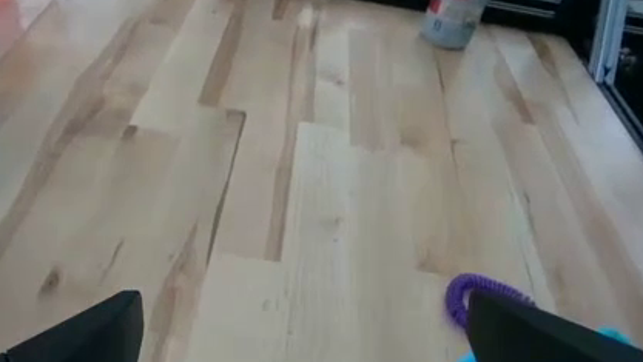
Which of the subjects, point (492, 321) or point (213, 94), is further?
point (213, 94)

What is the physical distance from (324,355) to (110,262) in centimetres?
13.6

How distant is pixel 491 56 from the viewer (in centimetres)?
59.4

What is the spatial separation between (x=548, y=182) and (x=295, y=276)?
0.800ft

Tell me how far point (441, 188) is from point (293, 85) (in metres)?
0.166

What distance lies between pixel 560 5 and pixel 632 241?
0.384 meters

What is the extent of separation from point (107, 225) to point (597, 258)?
338 mm

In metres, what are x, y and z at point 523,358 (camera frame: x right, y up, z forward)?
(0.036, -0.032, 0.090)

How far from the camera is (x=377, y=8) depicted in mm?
633

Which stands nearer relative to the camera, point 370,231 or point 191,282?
point 191,282

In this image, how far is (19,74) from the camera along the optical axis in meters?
0.398

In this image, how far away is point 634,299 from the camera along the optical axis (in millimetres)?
349

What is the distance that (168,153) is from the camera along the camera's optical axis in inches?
14.33

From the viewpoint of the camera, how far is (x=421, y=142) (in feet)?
1.438

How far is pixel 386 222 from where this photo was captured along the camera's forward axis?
35.5 cm

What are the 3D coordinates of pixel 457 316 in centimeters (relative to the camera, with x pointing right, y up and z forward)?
(8.0, -8.2, 30.4)

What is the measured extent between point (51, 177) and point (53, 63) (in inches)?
5.91

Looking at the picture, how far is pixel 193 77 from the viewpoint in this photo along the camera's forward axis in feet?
1.461

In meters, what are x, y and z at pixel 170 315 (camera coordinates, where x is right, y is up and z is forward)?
(-0.084, -0.074, 0.264)

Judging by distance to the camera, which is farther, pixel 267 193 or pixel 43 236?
pixel 267 193

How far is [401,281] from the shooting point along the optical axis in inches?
12.51

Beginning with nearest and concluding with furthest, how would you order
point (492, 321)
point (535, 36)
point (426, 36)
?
point (492, 321) < point (426, 36) < point (535, 36)

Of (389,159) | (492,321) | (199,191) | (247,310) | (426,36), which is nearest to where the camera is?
(492,321)
